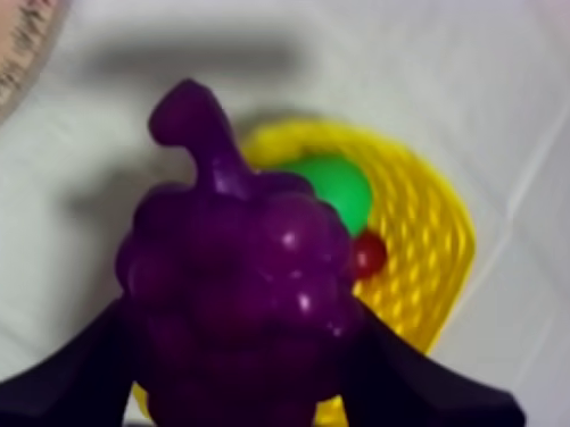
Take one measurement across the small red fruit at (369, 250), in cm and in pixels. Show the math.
Actual size ≈ 3.4 cm
Edge pixels: (368, 231), (371, 276)
Size in the image = √((371 - 368)² + (276 - 231)²) = 45 px
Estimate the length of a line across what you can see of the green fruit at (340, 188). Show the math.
Actual size ≈ 5.6 cm
Edge pixels: (307, 157), (369, 214)
Size in the image = √((369 - 307)² + (214 - 157)²) = 84 px
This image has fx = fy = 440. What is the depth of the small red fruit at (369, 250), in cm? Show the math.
Distance from the camera = focal length · actual size / size in the image = 440 · 3.4 / 45 = 33.2 cm
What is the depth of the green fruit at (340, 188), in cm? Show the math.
Distance from the camera = focal length · actual size / size in the image = 440 · 5.6 / 84 = 29.3 cm
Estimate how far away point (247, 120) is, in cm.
31.6
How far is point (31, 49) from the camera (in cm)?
26.3
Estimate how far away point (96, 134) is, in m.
0.294
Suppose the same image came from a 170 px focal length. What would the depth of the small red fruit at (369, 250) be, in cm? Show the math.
Distance from the camera = focal length · actual size / size in the image = 170 · 3.4 / 45 = 12.8 cm
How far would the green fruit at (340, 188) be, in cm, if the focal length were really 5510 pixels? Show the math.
Distance from the camera = focal length · actual size / size in the image = 5510 · 5.6 / 84 = 367.3 cm
